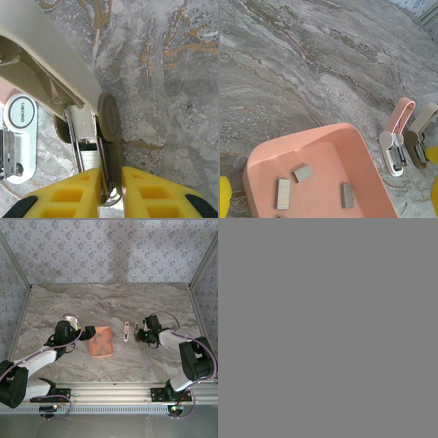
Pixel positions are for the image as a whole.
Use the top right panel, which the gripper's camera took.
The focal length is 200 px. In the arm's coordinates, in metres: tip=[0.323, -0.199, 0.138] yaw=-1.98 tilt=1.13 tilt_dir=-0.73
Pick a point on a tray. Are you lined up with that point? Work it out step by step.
Tray: pixel (263, 158)
Spot straight below the gripper: (255, 215)
Error right in the picture ≈ -0.005 m (as if seen from straight overhead; perspective puts the point's pixel right of the landing spot)
Error up in the picture ≈ 0.048 m
Picture right, in the arm's axes = (cos(yaw), sin(yaw)) = (cos(-1.98), sin(-1.98)) = (-0.398, -0.917)
Picture up, in the arm's axes = (-sin(yaw), cos(yaw)) = (0.917, -0.398)
Move = error right · picture right + error up · picture up = -0.005 · (-0.398, -0.917) + 0.048 · (0.917, -0.398) = (0.046, -0.015) m
Goal = tip + move = (0.323, -0.199) + (0.046, -0.015) = (0.369, -0.214) m
Length of the move = √(0.046² + (-0.015)²) = 0.048 m
Lined up (within 0.02 m)? 0.048 ≥ 0.02, so no
